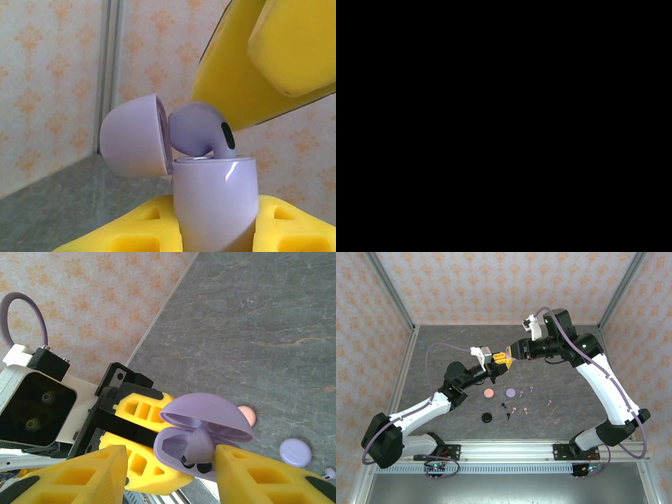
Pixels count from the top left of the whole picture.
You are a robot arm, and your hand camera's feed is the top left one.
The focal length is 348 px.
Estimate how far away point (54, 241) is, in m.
0.544
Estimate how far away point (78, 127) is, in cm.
81.7
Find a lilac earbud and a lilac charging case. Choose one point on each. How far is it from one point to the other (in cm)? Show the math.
Lilac earbud: pixel (200, 129), depth ≈ 8.2 cm
Lilac charging case: pixel (213, 222), depth ≈ 7.2 cm
Gap across the image ≈ 1.9 cm
Depth gap = 8.2 - 7.2 = 1.0 cm
Distance = √(gap across the image² + depth gap²) = √(1.9² + 1.0²) = 2.1 cm
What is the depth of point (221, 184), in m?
0.073
